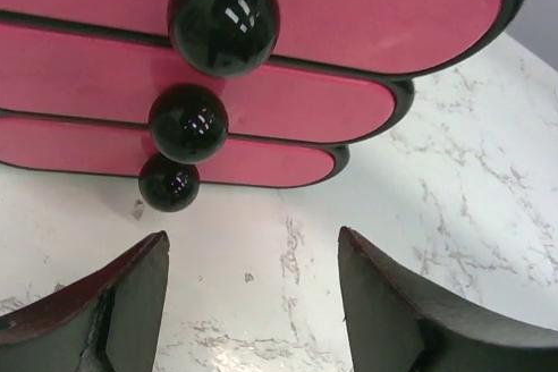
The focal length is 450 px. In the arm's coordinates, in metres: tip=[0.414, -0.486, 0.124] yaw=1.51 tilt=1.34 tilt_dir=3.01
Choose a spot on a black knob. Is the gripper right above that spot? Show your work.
Black knob: pixel (186, 121)
Spot straight below the gripper: (201, 303)
Offset right in the image ≈ -0.026 m
Offset up in the image ≈ 0.044 m
Image right, in the arm's axes = (cos(yaw), sin(yaw)) = (cos(1.51), sin(1.51)) = (0.061, 0.998)
Image up, in the arm's axes = (-sin(yaw), cos(yaw)) = (-0.998, 0.061)
Move = offset right × image right + offset up × image up = -0.026 × (0.061, 0.998) + 0.044 × (-0.998, 0.061) = (-0.045, -0.023) m
Goal = tip + move = (0.414, -0.486) + (-0.045, -0.023) = (0.369, -0.509) m
Length of the move = √((-0.045)² + (-0.023)²) = 0.051 m
Lined up (within 0.02 m)? 0.051 ≥ 0.02, so no
